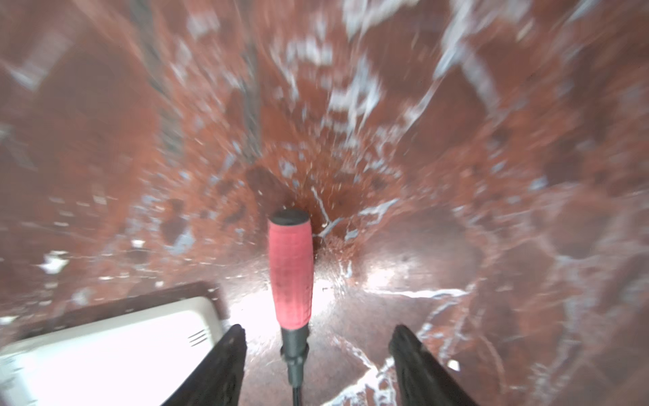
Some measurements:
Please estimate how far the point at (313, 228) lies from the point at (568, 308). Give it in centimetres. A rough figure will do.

around 16 centimetres

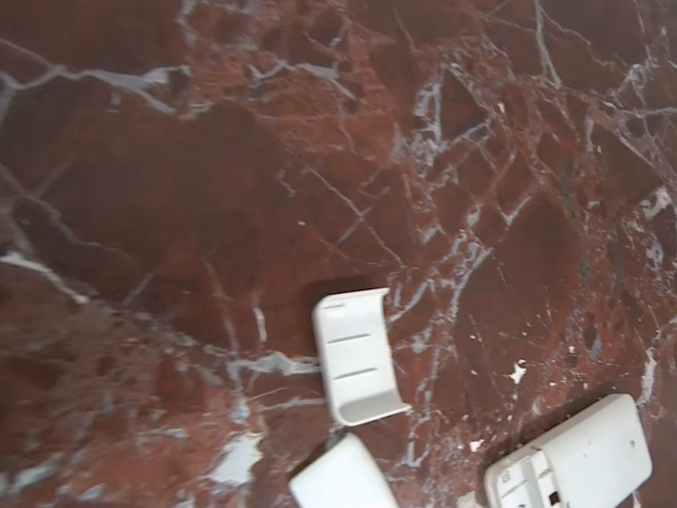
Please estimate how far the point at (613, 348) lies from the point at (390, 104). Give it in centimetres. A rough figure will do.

around 22 centimetres

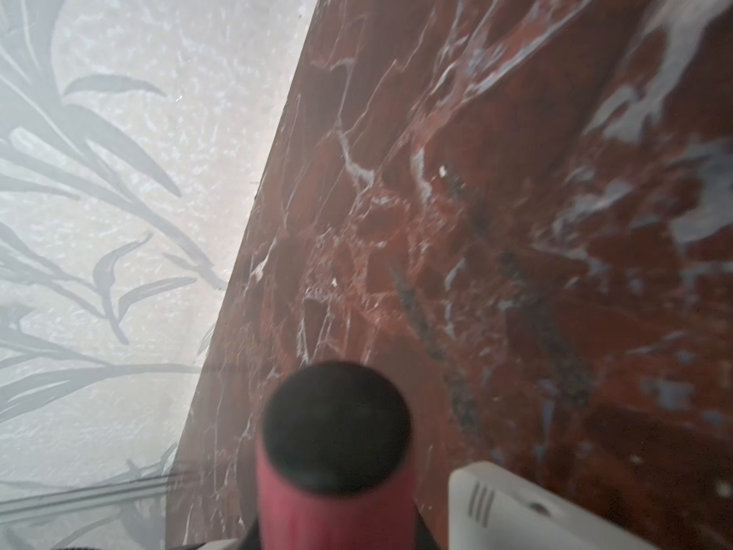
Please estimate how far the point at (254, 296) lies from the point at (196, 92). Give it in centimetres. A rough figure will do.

around 24 centimetres

